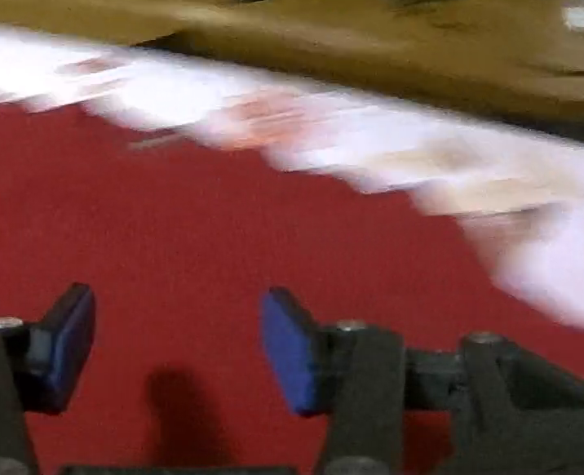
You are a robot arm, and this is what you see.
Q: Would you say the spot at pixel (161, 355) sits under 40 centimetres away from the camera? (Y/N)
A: Y
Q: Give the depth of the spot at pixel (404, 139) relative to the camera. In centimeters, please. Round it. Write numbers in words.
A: thirty-four centimetres
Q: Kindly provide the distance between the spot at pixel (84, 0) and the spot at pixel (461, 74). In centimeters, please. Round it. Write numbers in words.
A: fifty-one centimetres
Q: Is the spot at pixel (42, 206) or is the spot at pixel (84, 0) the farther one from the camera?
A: the spot at pixel (84, 0)
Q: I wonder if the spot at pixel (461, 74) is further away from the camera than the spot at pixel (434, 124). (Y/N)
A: Y
